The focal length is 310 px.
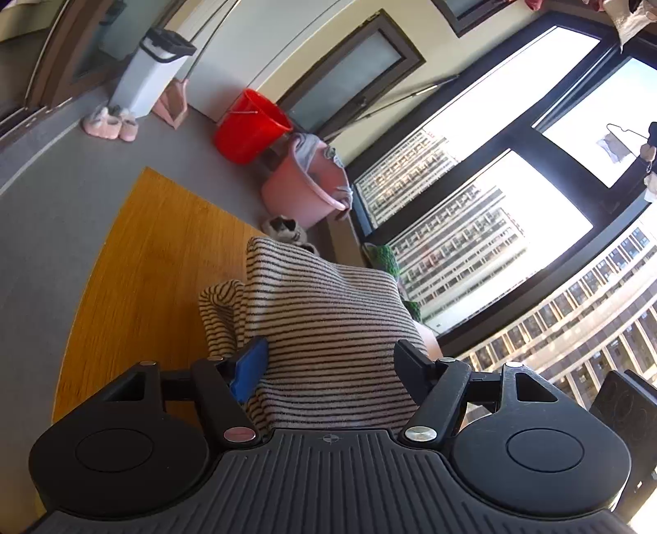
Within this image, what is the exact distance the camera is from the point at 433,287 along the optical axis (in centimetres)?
122.4

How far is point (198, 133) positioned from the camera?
4.492 feet

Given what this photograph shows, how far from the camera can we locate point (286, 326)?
0.145 metres

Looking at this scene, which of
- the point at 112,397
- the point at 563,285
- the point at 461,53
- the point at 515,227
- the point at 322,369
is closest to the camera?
the point at 112,397

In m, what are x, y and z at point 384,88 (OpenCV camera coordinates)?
(0.341, -1.092, 1.588)

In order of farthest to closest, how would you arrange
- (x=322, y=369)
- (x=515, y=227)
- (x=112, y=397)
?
(x=515, y=227)
(x=322, y=369)
(x=112, y=397)

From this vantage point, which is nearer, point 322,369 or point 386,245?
point 322,369

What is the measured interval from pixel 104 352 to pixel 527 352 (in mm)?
1104

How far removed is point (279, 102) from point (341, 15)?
64.7 cm

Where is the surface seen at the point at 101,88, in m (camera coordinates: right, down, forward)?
(-0.987, -0.792, 0.876)

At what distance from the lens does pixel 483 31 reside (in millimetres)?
1290

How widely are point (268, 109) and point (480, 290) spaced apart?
4.605 ft

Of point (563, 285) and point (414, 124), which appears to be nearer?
point (563, 285)

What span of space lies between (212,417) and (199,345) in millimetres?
117

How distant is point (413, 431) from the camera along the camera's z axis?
62 mm

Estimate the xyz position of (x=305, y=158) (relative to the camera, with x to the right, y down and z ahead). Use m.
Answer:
(-0.119, -0.607, 1.585)

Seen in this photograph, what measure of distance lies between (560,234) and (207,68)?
184.0 cm

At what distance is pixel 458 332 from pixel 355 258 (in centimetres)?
62.5

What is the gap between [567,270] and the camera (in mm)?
780

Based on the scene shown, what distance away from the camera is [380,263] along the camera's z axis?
1338 millimetres

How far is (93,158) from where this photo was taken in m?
0.743

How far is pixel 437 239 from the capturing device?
4.304ft

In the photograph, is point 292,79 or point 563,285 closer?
point 563,285
